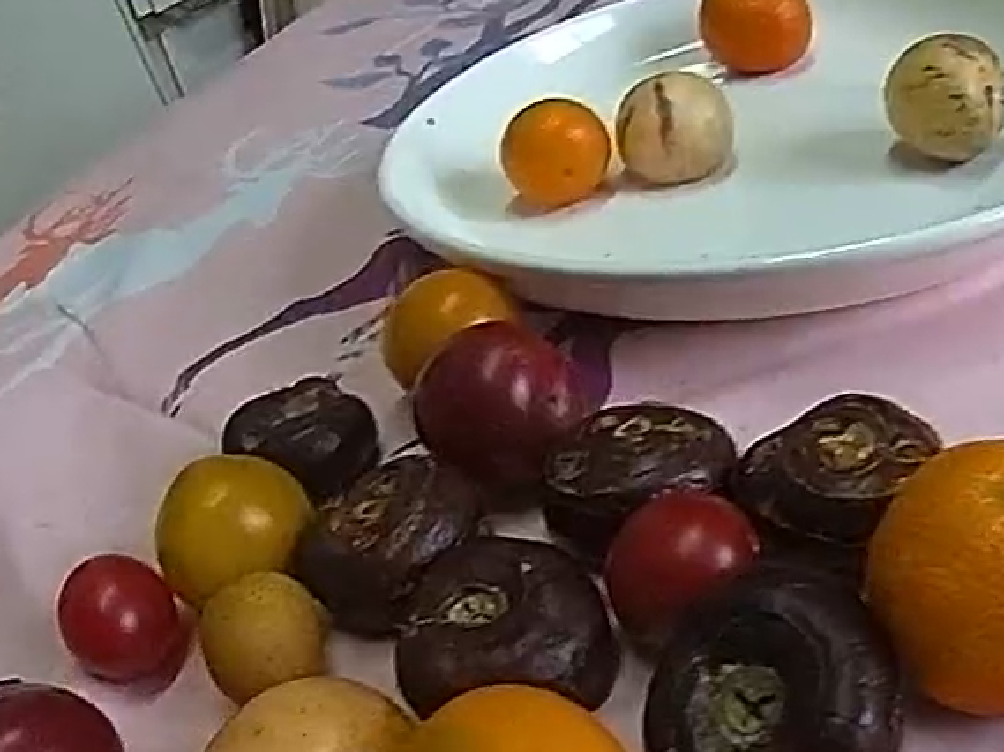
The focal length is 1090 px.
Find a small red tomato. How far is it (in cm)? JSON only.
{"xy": [683, 541], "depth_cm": 19.6}
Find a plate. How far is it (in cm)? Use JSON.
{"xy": [821, 214], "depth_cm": 30.8}
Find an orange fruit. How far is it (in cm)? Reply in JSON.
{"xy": [997, 564], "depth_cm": 15.7}
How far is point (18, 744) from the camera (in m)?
0.175
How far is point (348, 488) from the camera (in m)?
0.266
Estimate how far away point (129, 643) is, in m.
0.225
